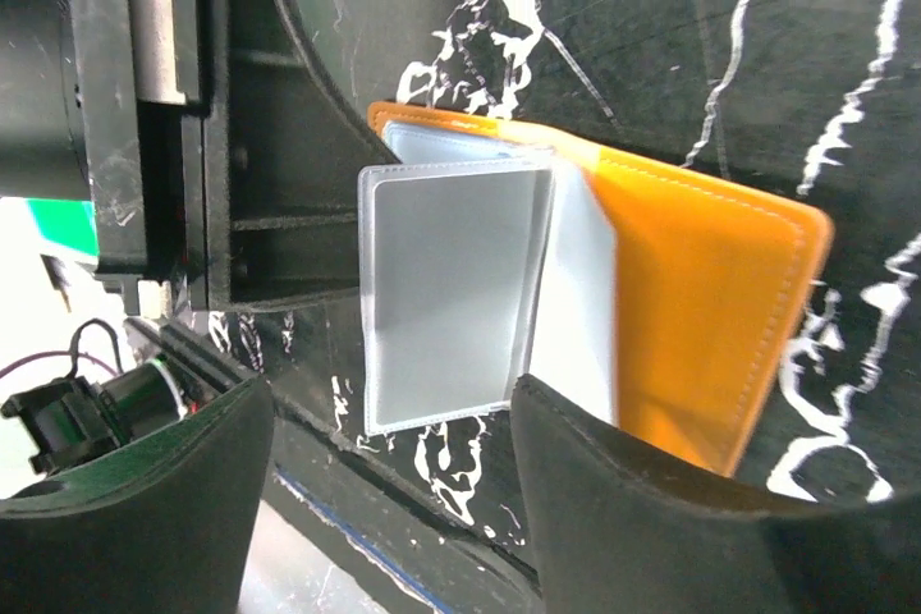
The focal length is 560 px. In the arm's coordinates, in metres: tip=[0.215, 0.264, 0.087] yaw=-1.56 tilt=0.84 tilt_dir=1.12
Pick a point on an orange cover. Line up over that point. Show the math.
Orange cover: at (722, 243)
Going straight down, the gripper lands at: (513, 306)
Gap right in the image ~ 0.053 m
Gap up in the image ~ 0.036 m
Image right, in the arm's axes = (cos(yaw), sin(yaw)) = (cos(-1.56), sin(-1.56)) = (0.011, -1.000)
Image up, in the arm's axes = (-sin(yaw), cos(yaw)) = (1.000, 0.011)
Move = gap right * image right + gap up * image up = 0.053 * (0.011, -1.000) + 0.036 * (1.000, 0.011) = (0.037, -0.053) m
Target = tip + move = (0.215, 0.264) + (0.037, -0.053) = (0.252, 0.211) m
Length of the move = sqrt(0.037**2 + (-0.053)**2) = 0.065 m
Lined up already (within 0.02 m)? 0.065 >= 0.02, so no
